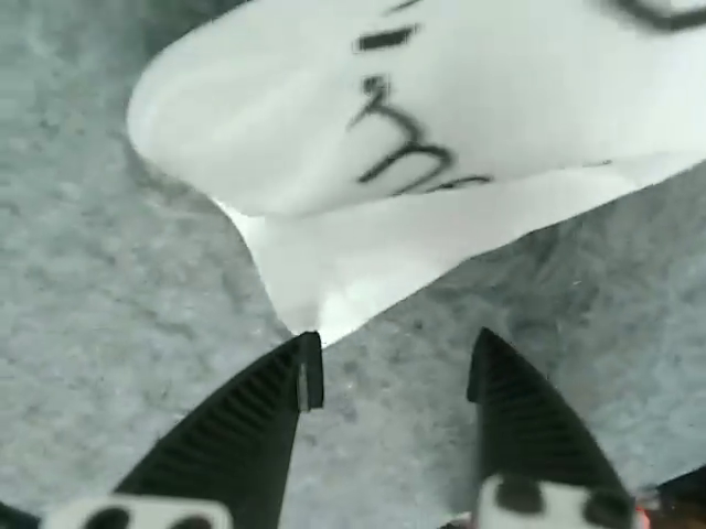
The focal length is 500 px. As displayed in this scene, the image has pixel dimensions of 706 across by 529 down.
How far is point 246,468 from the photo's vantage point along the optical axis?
0.290 feet

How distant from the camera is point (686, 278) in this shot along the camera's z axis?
172mm

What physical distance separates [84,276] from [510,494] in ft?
0.414

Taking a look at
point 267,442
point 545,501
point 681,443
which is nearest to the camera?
point 545,501

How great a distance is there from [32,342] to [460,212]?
5.39 inches

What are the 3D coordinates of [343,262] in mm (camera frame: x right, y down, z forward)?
(-2, -1, 149)

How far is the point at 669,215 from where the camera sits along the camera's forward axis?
156 mm

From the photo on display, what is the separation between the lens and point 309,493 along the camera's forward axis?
219mm

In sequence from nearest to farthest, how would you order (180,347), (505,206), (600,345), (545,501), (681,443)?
1. (545,501)
2. (505,206)
3. (180,347)
4. (600,345)
5. (681,443)

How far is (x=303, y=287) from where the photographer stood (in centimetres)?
15.2

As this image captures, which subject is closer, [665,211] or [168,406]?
[665,211]

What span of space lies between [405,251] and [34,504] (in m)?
0.185

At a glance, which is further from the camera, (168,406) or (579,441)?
(168,406)

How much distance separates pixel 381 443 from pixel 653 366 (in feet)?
0.368

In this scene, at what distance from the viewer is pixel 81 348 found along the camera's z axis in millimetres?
159

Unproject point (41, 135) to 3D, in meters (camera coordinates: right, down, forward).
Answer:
(-0.075, -0.032, 0.121)

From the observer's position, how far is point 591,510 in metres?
0.071

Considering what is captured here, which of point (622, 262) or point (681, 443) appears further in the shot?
point (681, 443)

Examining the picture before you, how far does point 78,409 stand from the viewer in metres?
0.174

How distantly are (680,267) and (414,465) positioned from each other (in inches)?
5.10

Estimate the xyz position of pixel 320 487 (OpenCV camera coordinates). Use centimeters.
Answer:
(-1.3, 9.7, 21.8)

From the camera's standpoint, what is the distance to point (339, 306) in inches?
6.21

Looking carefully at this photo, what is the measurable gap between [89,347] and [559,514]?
0.144 meters
